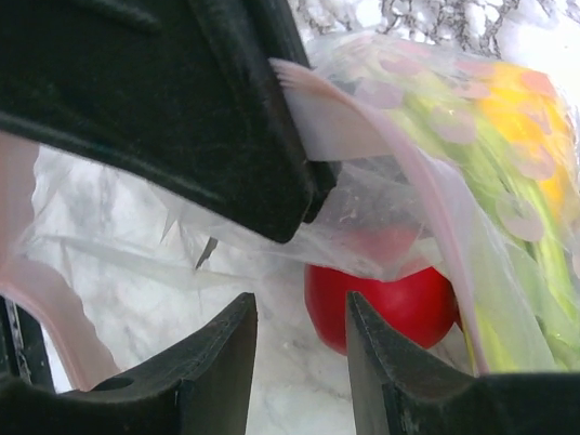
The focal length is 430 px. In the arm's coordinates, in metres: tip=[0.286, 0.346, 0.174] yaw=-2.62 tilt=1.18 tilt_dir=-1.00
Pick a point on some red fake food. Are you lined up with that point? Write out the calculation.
Red fake food: pixel (418, 305)
Where the gripper would land, going straight down: (299, 302)
Gap right in the picture ≈ 0.047 m
Gap up in the picture ≈ 0.007 m
Picture right, in the arm's axes = (cos(yaw), sin(yaw)) = (cos(-2.62), sin(-2.62)) = (-0.867, -0.498)
Picture up, in the arm's axes = (-sin(yaw), cos(yaw)) = (0.498, -0.867)
Move = gap right × picture right + gap up × picture up = 0.047 × (-0.867, -0.498) + 0.007 × (0.498, -0.867) = (-0.037, -0.029) m
Goal = tip + move = (0.286, 0.346) + (-0.037, -0.029) = (0.249, 0.317) m
Length of the move = √((-0.037)² + (-0.029)²) = 0.047 m
Lined up (within 0.02 m)? 0.047 ≥ 0.02, so no
